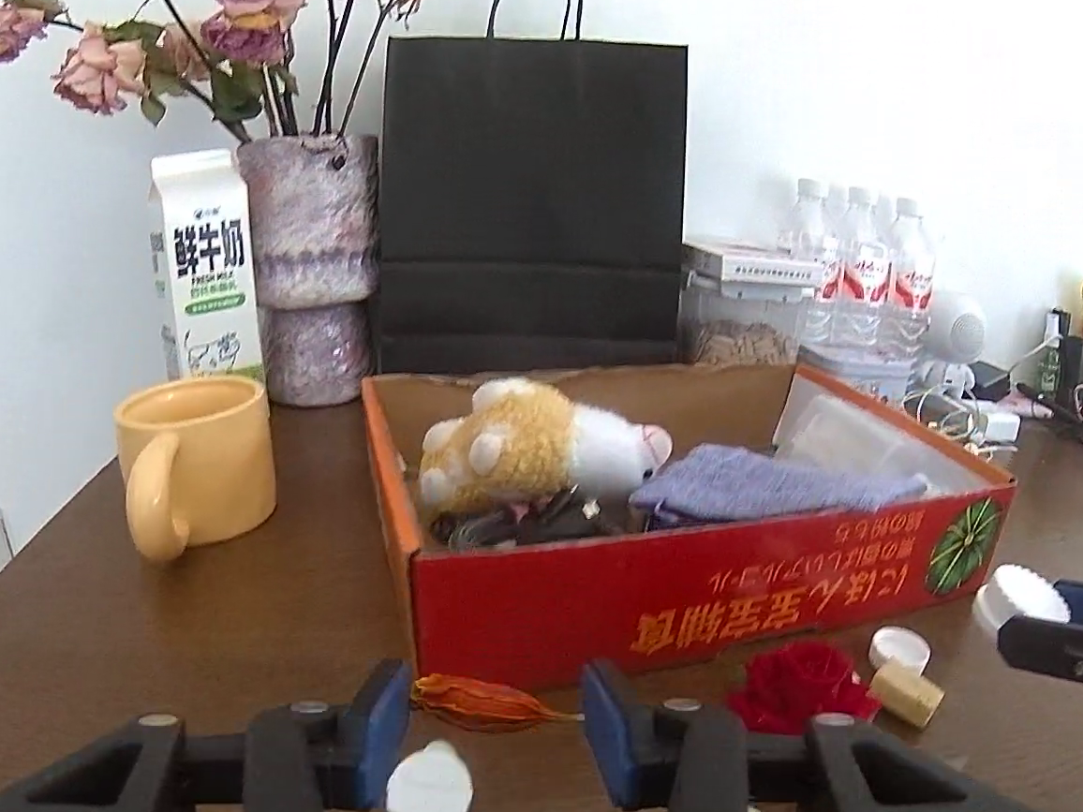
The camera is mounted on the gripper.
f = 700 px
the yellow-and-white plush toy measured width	57 mm
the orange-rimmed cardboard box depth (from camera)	254 mm
